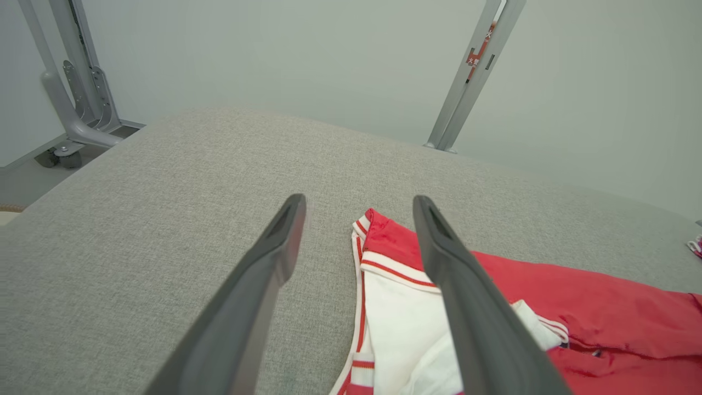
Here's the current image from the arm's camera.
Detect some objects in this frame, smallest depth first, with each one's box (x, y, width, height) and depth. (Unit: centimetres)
red and white shirt: [331, 209, 371, 186]; 21.3 cm
gray metal stand: [424, 0, 102, 153]; 66.8 cm
gray metal stand: [19, 0, 103, 148]; 70.8 cm

